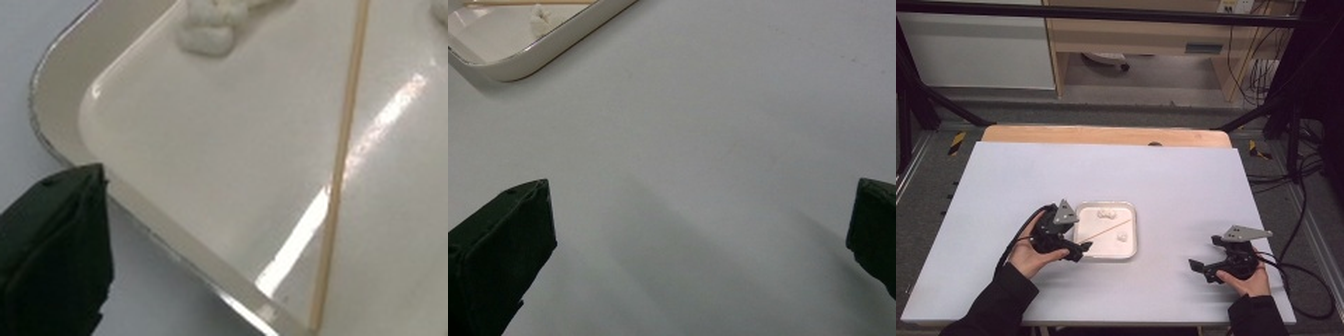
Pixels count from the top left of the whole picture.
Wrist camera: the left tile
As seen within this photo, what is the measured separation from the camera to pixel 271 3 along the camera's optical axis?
18.4 cm

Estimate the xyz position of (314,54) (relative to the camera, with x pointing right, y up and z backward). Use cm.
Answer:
(2.9, 3.7, -17.3)

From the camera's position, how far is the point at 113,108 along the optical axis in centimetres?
17.5

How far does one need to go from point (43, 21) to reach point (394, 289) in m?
0.15

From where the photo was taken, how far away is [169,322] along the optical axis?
5.76 inches

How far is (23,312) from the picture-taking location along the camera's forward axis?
69 millimetres

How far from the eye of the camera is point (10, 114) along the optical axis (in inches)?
7.17

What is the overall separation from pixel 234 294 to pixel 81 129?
73 mm

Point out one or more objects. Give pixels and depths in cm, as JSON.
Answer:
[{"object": "thin pale wooden skewer", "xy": [343, 119], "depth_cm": 16.2}]

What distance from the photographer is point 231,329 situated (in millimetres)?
143

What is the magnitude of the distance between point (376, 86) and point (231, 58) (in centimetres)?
4.7

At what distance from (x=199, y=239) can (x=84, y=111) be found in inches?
2.26

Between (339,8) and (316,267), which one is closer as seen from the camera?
(316,267)

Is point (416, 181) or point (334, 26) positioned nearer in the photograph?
point (416, 181)

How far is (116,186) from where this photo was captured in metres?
0.15

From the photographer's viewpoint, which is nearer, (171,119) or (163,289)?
(163,289)

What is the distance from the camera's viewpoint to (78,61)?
6.81 inches

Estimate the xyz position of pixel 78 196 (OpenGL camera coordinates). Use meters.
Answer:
(-0.023, -0.005, -0.087)
